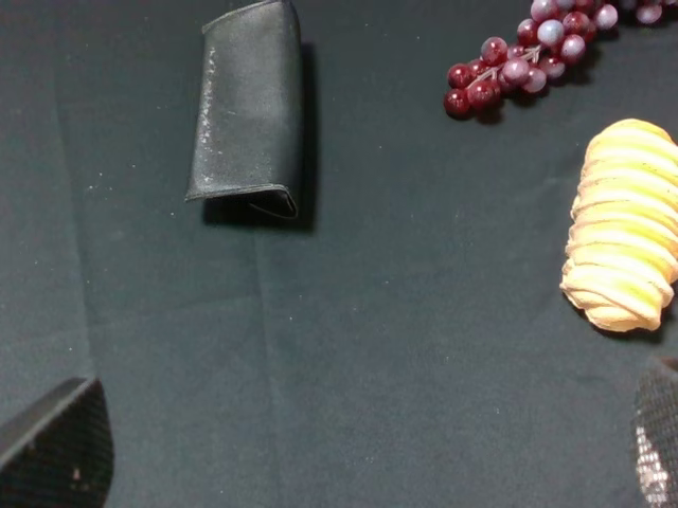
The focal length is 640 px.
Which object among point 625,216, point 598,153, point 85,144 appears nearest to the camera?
point 625,216

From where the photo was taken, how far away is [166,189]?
0.433 m

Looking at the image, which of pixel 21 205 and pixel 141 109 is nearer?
pixel 21 205

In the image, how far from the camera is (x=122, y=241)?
41.2cm

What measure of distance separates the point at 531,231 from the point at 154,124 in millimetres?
272

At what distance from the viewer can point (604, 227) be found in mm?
376

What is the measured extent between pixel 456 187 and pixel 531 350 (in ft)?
0.398

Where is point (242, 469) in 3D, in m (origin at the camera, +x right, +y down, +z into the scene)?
(-0.051, 0.114, 0.337)

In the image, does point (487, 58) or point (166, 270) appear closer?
point (166, 270)

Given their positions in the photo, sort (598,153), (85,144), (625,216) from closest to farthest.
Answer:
(625,216)
(598,153)
(85,144)

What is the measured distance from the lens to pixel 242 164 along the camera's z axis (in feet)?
1.317

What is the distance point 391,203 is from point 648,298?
0.162 metres

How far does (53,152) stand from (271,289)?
191 millimetres

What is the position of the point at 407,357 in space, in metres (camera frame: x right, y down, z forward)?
(0.039, 0.061, 0.369)

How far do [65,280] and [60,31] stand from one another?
0.770ft

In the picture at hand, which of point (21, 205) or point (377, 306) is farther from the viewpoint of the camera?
point (21, 205)

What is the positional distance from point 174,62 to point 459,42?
0.726ft

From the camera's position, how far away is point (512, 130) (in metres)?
0.458

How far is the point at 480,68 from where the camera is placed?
0.459 metres

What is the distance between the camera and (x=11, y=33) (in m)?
0.517

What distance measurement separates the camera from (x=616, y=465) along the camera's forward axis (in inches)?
13.29

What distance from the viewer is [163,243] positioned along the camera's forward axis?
0.411m

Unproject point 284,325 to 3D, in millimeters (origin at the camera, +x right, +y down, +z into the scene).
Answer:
(-32, 44, 380)
